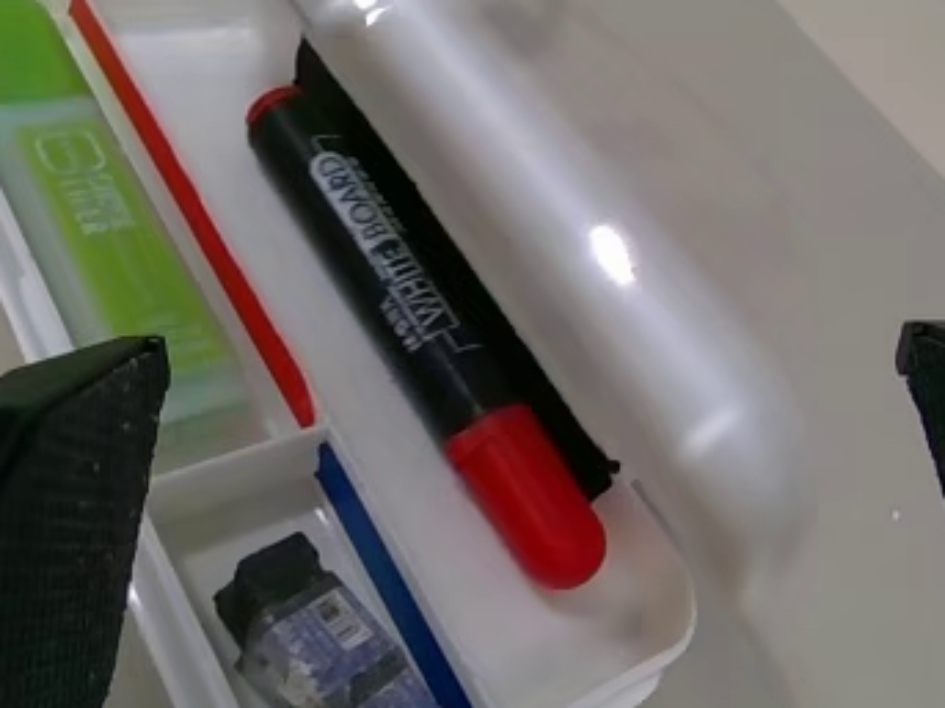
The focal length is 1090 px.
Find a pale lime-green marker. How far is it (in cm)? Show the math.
Pixel: (119, 279)
Edges: (35, 254), (143, 194)
Size in the image = √((143 - 35)² + (254 - 194)²) = 124 px
Physical size ≈ 2.7 cm
Distance from the camera = focal length · physical size / size in the image = 1090 · 2.7 / 124 = 23.7 cm
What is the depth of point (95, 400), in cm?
8.5
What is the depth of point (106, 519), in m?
0.087
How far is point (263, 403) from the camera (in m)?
0.224
